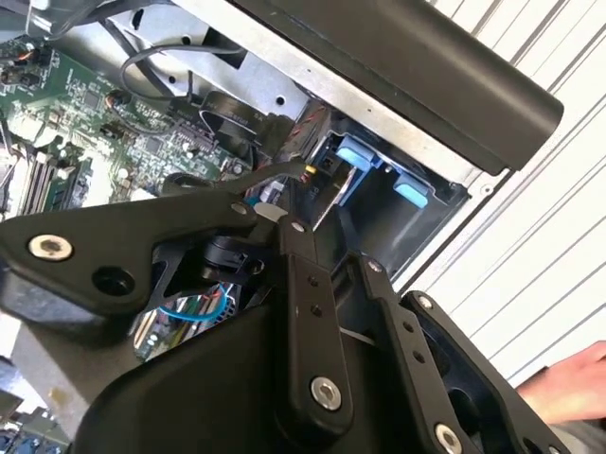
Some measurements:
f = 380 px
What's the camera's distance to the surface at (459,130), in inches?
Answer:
5.8 in.
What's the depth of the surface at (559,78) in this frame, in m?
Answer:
0.281 m.
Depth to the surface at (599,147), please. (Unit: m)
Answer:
0.299 m.
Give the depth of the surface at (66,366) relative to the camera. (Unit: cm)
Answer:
6.2 cm.
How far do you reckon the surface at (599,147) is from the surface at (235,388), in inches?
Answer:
14.0 in.
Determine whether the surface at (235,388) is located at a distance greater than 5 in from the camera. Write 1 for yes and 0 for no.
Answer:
0
